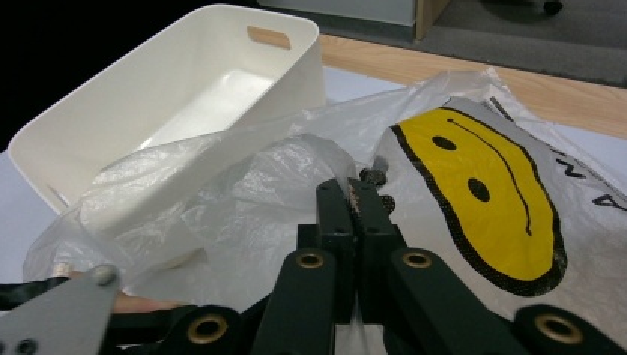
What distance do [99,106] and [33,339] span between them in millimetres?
332

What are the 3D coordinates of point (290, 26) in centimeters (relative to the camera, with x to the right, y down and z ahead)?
(-2.4, -16.0, 34.4)

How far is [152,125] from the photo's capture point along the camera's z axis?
409 mm

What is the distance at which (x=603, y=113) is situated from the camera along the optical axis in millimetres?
330

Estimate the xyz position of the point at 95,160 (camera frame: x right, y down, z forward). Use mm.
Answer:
(-248, -20, 368)

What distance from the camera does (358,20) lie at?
1563mm

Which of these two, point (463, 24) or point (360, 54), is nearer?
point (360, 54)

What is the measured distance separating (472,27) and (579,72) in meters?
0.483

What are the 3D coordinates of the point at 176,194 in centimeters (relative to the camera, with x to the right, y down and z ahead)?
(-9.9, 1.2, 23.6)

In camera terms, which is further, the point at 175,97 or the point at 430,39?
the point at 430,39

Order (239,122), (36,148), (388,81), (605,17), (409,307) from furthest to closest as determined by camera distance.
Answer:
(605,17), (388,81), (36,148), (239,122), (409,307)

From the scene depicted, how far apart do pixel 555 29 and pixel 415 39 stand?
21.93 inches

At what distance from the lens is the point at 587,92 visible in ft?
1.149

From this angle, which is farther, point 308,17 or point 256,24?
point 308,17

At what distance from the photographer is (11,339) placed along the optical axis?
0.296ft

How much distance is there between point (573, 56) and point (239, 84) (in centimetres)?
138.9

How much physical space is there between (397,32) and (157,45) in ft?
4.500

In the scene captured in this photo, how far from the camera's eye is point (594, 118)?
0.328 meters

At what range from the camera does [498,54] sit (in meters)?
1.327

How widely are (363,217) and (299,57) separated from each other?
238mm

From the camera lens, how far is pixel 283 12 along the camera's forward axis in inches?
68.84

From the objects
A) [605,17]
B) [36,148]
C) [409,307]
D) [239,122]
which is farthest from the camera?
[605,17]

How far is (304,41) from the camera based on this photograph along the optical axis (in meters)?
0.344
